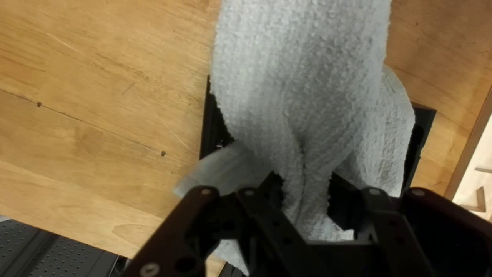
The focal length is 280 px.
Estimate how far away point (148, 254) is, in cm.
8.7
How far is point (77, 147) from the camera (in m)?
0.306
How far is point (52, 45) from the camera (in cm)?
27.3
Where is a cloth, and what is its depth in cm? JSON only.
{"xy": [313, 101], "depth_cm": 14.3}
